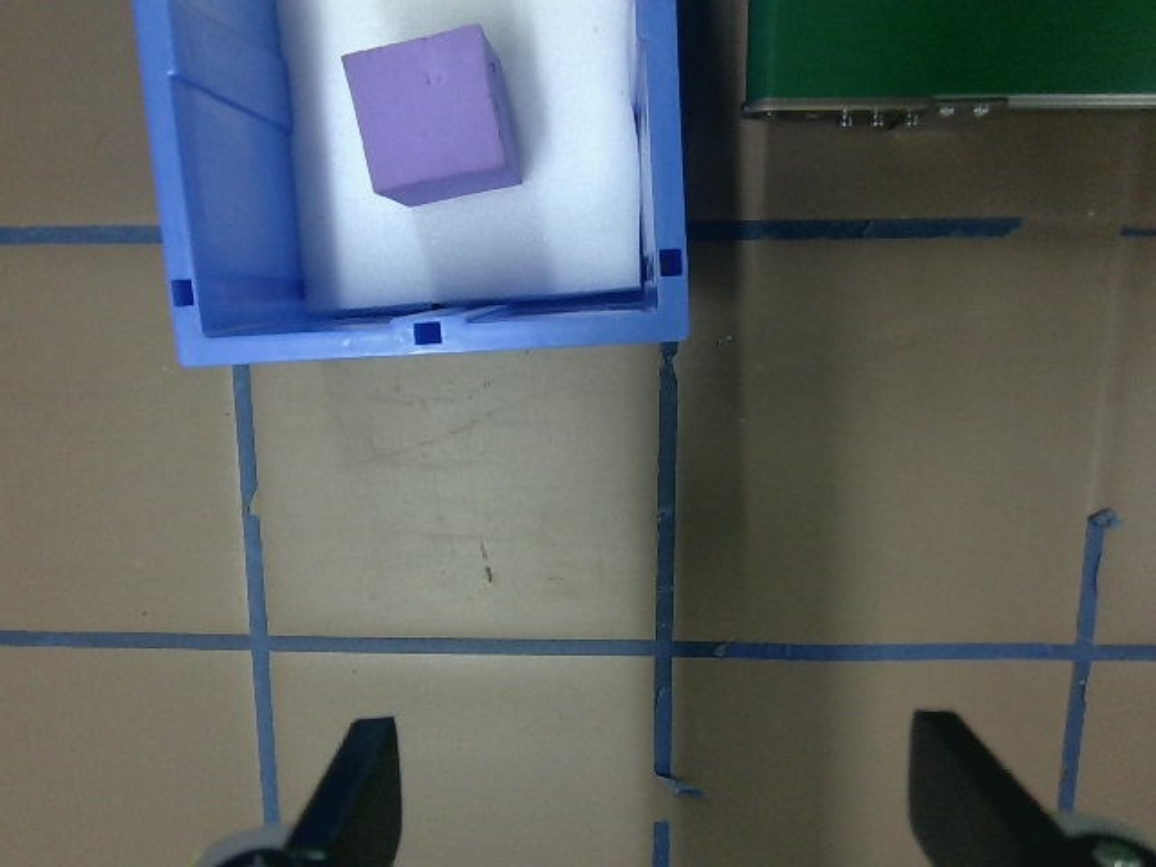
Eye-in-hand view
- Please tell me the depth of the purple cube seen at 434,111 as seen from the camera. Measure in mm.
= 364
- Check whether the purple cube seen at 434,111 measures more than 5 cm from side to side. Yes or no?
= Yes
